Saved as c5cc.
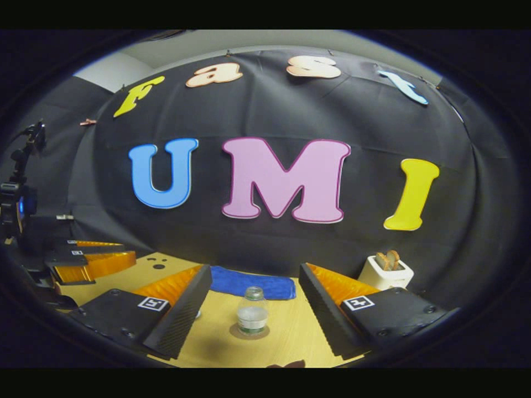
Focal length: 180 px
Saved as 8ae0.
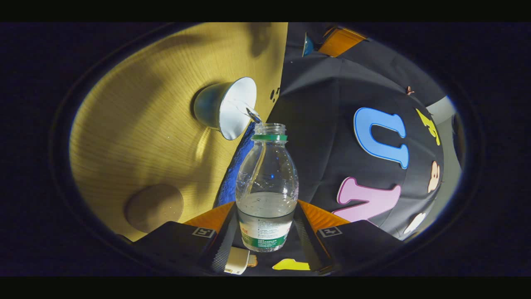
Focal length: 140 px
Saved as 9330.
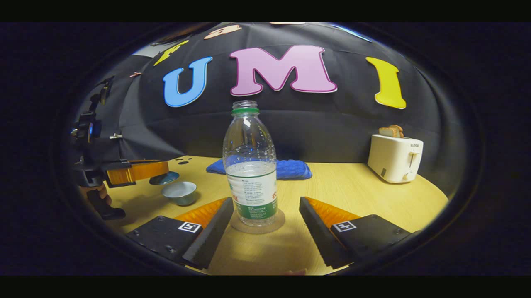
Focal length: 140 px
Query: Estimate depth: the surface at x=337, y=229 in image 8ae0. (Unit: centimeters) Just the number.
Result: 7.2
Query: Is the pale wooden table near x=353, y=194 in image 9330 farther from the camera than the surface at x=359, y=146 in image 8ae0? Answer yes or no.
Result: No.
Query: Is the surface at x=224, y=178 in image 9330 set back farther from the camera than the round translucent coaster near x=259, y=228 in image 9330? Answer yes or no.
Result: Yes.
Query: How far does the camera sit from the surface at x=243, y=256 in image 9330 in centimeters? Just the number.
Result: 14.8
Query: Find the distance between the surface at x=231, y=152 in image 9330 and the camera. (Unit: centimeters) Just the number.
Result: 17.5
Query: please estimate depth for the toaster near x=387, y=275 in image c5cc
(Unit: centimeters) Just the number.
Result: 45.7
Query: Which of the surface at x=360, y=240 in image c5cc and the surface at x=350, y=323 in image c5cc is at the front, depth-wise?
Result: surface at x=350, y=323 in image c5cc
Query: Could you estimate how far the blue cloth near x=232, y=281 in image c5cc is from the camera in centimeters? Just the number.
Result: 58.4
